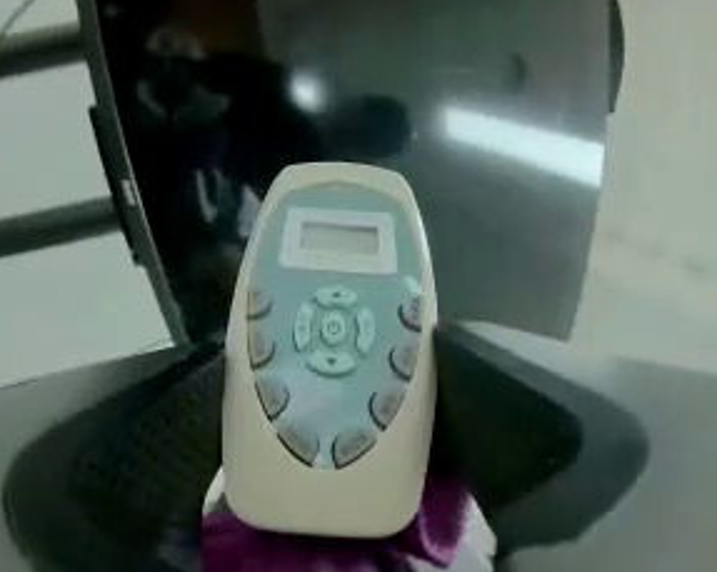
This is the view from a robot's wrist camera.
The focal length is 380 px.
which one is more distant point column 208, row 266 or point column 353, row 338 point column 208, row 266
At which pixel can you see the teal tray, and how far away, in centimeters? Not in view
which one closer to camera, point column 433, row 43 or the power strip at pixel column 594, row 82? Power strip not found
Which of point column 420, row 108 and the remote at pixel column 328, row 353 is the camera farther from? point column 420, row 108
